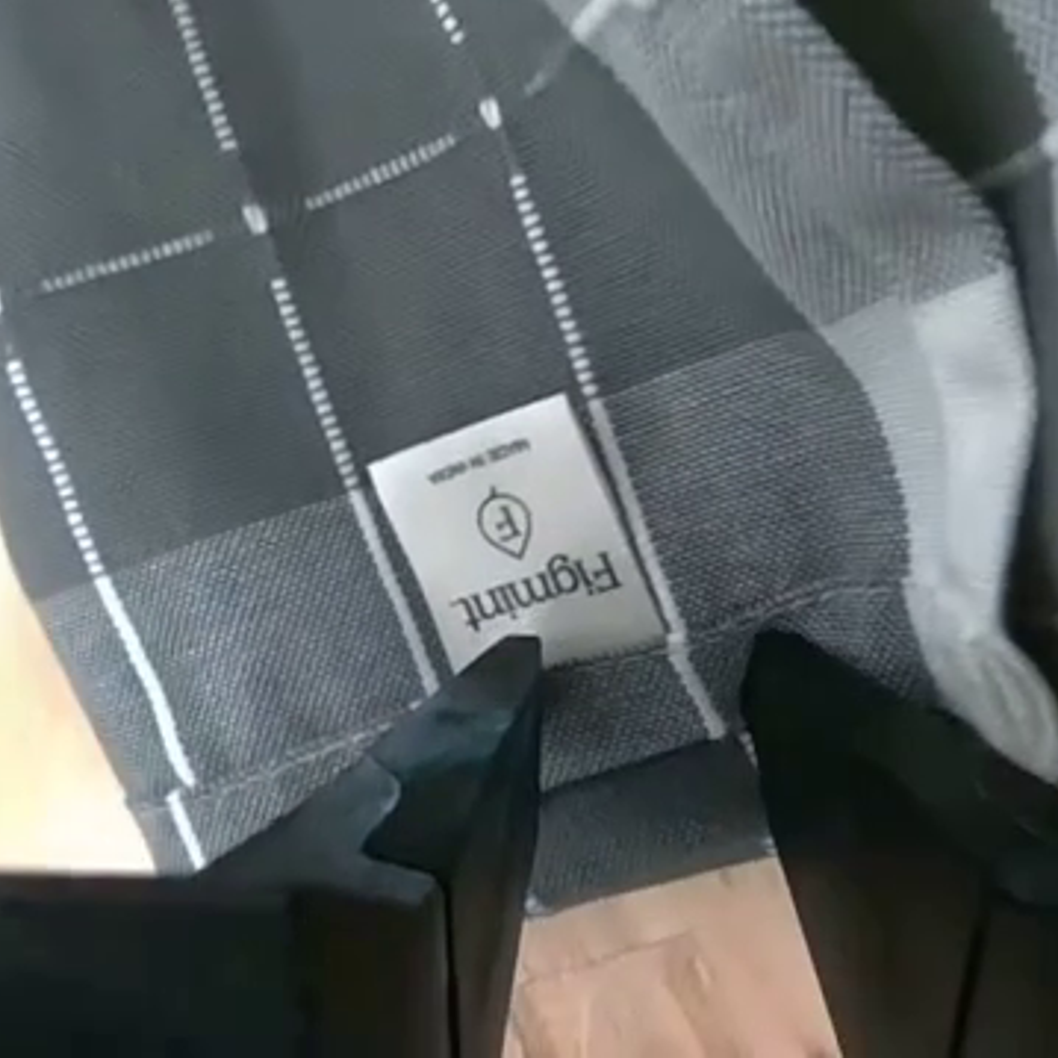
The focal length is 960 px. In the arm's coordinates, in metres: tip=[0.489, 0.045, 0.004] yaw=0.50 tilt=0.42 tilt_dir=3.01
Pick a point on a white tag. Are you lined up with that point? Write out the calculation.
White tag: at (496, 502)
Spot straight below the gripper: (657, 693)
Offset right in the image ≈ -0.017 m
Offset up in the image ≈ 0.022 m
Image right, in the arm's axes = (cos(yaw), sin(yaw)) = (cos(0.50), sin(0.50)) = (0.878, 0.479)
Image up, in the arm's axes = (-sin(yaw), cos(yaw)) = (-0.479, 0.878)
Move = offset right · image right + offset up · image up = -0.017 · (0.878, 0.479) + 0.022 · (-0.479, 0.878) = (-0.025, 0.011) m
Target = tip + move = (0.489, 0.045) + (-0.025, 0.011) = (0.464, 0.056) m
Length of the move = √((-0.025)² + 0.011²) = 0.027 m
Lined up (within 0.02 m)? 0.027 ≥ 0.02, so no
